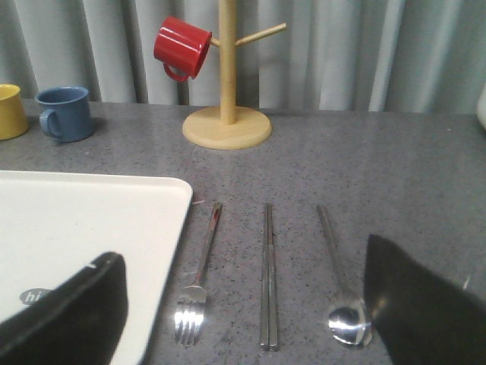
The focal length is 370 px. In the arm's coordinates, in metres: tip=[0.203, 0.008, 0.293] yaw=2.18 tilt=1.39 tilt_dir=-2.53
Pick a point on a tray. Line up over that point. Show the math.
Tray: pixel (77, 220)
Spot straight below the gripper: below the image
Offset right in the image ~ -0.199 m
Offset up in the image ~ 0.253 m
Image right, in the arm's axes = (cos(yaw), sin(yaw)) = (cos(2.18), sin(2.18)) = (-0.572, 0.820)
Image up, in the arm's axes = (-sin(yaw), cos(yaw)) = (-0.820, -0.572)
Move = offset right * image right + offset up * image up = -0.199 * (-0.572, 0.820) + 0.253 * (-0.820, -0.572) = (-0.094, -0.308) m
Target = tip + move = (0.203, 0.008) + (-0.094, -0.308) = (0.109, -0.300) m
Length of the move = sqrt((-0.094)**2 + (-0.308)**2) = 0.322 m
Lined up before the move (within 0.02 m)? 0.322 >= 0.02, so no
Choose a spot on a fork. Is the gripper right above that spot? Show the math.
Fork: pixel (199, 274)
Spot straight below the gripper: below the image
Offset right in the image ~ -0.053 m
Offset up in the image ~ 0.175 m
Image right, in the arm's axes = (cos(yaw), sin(yaw)) = (cos(2.18), sin(2.18)) = (-0.572, 0.820)
Image up, in the arm's axes = (-sin(yaw), cos(yaw)) = (-0.820, -0.572)
Move = offset right * image right + offset up * image up = -0.053 * (-0.572, 0.820) + 0.175 * (-0.820, -0.572) = (-0.113, -0.144) m
Target = tip + move = (0.203, 0.008) + (-0.113, -0.144) = (0.090, -0.136) m
Length of the move = sqrt((-0.113)**2 + (-0.144)**2) = 0.183 m
Lined up (within 0.02 m)? 0.183 >= 0.02, so no
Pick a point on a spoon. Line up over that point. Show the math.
Spoon: pixel (341, 282)
Spot straight below the gripper: below the image
Offset right in the image ~ 0.080 m
Offset up in the image ~ 0.165 m
Image right, in the arm's axes = (cos(yaw), sin(yaw)) = (cos(2.18), sin(2.18)) = (-0.572, 0.820)
Image up, in the arm's axes = (-sin(yaw), cos(yaw)) = (-0.820, -0.572)
Move = offset right * image right + offset up * image up = 0.080 * (-0.572, 0.820) + 0.165 * (-0.820, -0.572) = (-0.181, -0.029) m
Target = tip + move = (0.203, 0.008) + (-0.181, -0.029) = (0.022, -0.021) m
Length of the move = sqrt((-0.181)**2 + (-0.029)**2) = 0.183 m
Lined up before the move (within 0.02 m)? 0.183 >= 0.02, so no
